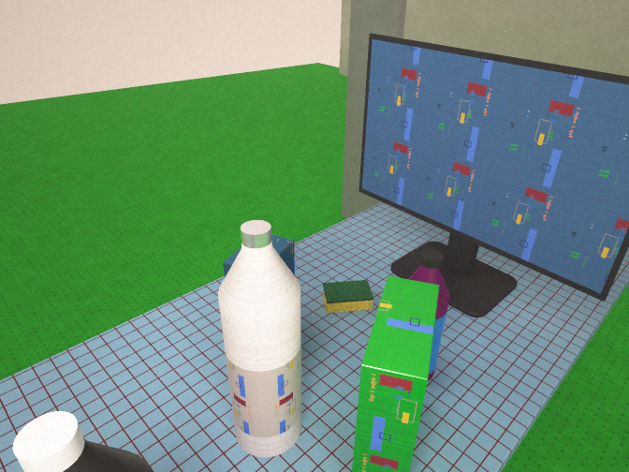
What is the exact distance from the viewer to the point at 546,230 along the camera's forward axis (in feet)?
2.355

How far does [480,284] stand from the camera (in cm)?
87.0

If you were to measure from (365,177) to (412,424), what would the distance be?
634 millimetres

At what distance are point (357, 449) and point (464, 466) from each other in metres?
0.169

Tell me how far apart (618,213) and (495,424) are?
35.4cm

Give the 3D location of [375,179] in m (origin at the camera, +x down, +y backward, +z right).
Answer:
(-0.124, -0.971, 0.134)

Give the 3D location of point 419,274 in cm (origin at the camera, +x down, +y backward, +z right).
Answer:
(5.3, -59.9, 14.3)

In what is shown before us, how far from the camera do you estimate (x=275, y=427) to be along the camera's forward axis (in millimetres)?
549

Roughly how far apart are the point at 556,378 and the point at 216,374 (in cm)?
52.8

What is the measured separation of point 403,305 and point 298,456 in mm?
247

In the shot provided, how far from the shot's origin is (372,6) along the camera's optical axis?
1.852m

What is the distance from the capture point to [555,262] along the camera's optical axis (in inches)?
28.50

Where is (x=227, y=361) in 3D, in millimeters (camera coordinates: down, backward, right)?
(142, -517, -97)

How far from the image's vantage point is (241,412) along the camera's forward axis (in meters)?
0.544

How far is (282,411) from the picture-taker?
1.770 ft

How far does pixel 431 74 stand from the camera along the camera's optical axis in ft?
2.567

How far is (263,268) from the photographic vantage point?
45.5cm

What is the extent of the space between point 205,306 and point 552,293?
2.206ft
